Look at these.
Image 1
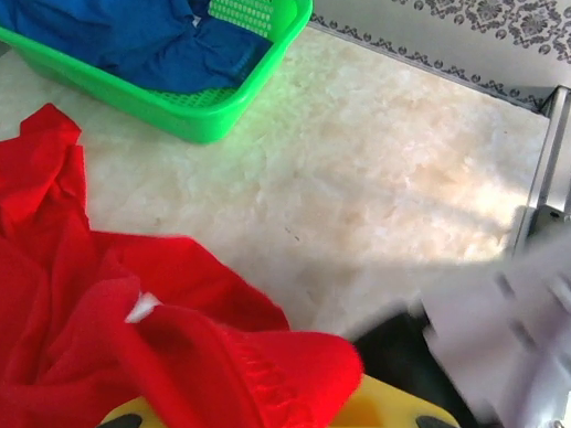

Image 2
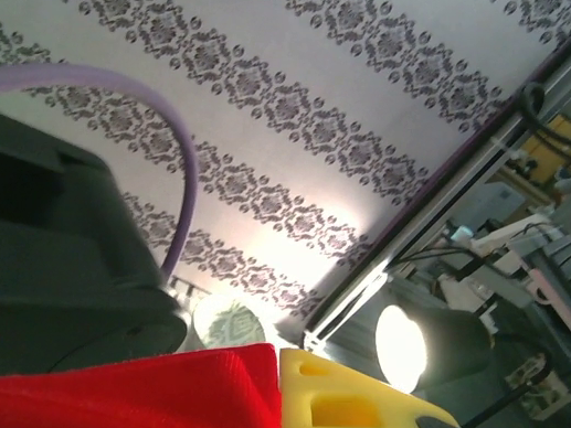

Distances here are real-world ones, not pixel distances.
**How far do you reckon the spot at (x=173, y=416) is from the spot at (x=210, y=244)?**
61.8 centimetres

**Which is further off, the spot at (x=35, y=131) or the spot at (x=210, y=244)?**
the spot at (x=210, y=244)

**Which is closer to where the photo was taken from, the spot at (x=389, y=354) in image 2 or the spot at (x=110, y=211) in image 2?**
the spot at (x=110, y=211) in image 2

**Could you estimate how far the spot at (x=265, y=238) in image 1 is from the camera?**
47.2 centimetres

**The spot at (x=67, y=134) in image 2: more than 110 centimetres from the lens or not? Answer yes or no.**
no

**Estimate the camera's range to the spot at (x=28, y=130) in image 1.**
50.4 centimetres

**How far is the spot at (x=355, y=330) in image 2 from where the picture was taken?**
85.9 centimetres

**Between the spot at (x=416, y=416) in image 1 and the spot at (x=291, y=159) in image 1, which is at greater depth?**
the spot at (x=291, y=159) in image 1

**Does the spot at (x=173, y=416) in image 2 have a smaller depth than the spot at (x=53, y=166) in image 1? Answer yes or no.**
yes

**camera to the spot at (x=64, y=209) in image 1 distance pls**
45.8 centimetres

